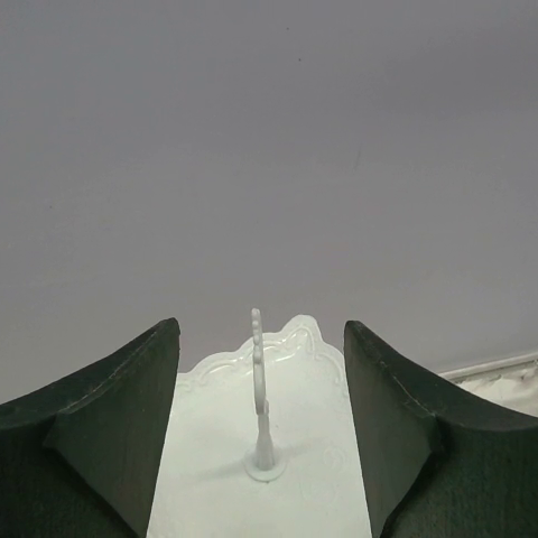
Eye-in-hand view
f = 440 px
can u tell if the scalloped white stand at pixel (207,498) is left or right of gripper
left

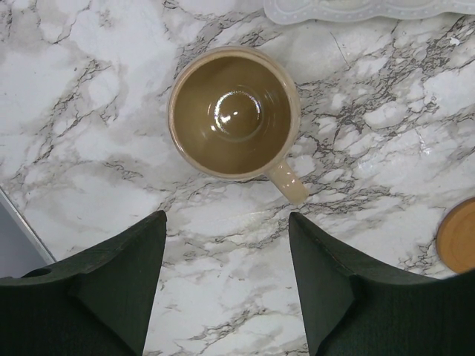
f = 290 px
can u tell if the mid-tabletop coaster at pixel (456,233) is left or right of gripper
right

